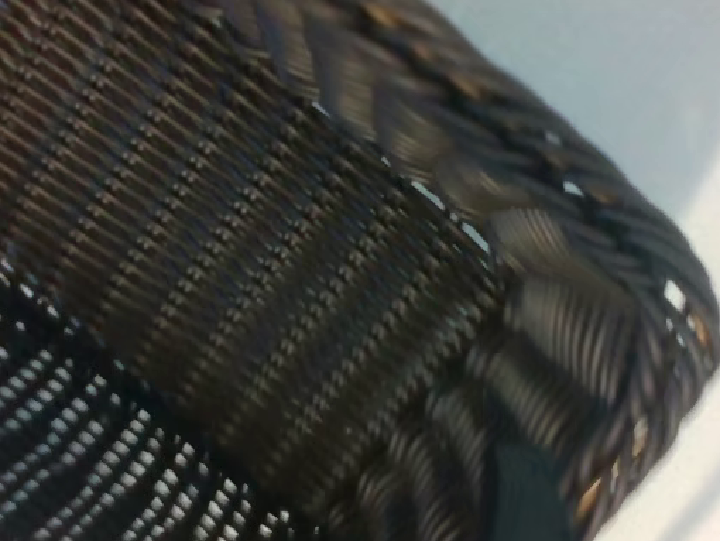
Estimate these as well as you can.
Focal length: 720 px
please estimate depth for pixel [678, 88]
0.27 metres
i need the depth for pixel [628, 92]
0.27 metres
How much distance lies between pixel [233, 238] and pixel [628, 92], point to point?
0.16 metres
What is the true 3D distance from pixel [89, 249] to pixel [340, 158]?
0.10 metres
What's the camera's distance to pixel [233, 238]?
0.27 metres
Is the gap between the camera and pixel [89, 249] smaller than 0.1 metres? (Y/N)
N
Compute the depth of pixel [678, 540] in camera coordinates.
0.27 metres
